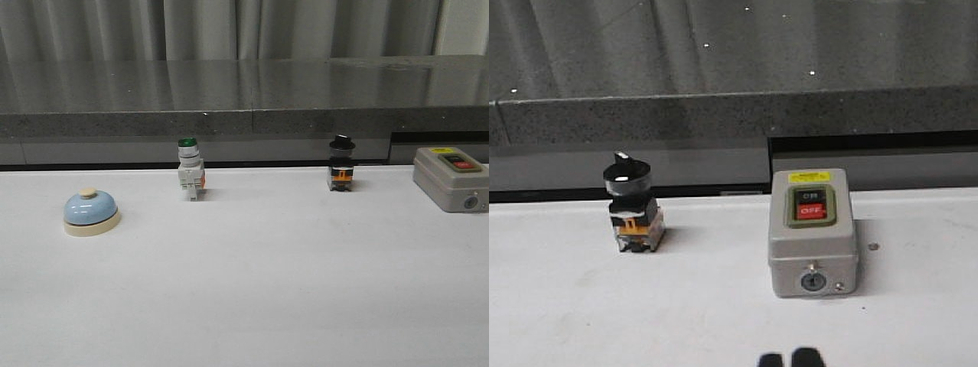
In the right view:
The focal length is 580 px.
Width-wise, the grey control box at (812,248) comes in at 0.057 metres.
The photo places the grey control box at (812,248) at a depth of 0.371 metres.
